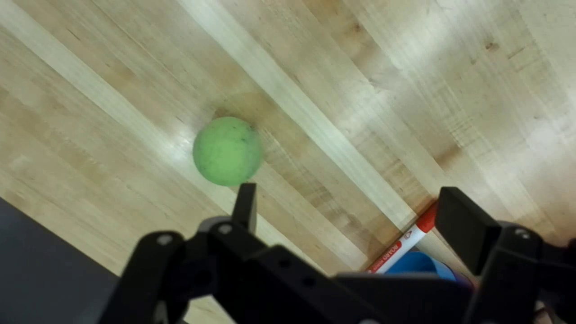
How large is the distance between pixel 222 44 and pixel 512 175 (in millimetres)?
329

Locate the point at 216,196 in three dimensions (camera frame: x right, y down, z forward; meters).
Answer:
(-0.082, 0.039, 0.374)

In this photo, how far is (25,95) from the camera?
1.073 feet

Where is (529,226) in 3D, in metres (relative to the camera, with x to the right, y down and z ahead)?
(0.279, 0.074, 0.383)

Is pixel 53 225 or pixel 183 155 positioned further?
pixel 53 225

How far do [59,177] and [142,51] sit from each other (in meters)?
0.177

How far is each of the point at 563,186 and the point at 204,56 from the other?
0.401 m

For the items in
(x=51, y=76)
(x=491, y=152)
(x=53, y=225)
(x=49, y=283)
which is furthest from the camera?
(x=49, y=283)

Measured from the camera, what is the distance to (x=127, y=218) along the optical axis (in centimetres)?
38.7

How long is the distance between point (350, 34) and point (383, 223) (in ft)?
0.700

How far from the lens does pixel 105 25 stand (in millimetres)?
300

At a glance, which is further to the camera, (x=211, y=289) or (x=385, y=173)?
(x=385, y=173)

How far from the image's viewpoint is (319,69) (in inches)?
12.34

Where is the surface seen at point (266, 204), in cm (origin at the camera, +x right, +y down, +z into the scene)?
(-2.6, 4.9, 37.8)

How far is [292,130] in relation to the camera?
0.339 metres

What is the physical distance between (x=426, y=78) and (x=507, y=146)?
11.7 cm

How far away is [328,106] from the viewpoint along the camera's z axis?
328 millimetres

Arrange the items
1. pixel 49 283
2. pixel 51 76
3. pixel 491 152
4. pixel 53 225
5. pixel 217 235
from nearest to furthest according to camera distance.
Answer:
pixel 217 235
pixel 51 76
pixel 491 152
pixel 53 225
pixel 49 283

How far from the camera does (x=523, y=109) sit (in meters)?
0.325

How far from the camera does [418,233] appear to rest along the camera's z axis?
0.376 metres

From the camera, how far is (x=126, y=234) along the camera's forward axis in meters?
0.397

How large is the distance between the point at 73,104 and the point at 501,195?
46.2 centimetres

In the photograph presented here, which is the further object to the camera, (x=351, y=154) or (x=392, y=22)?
(x=351, y=154)
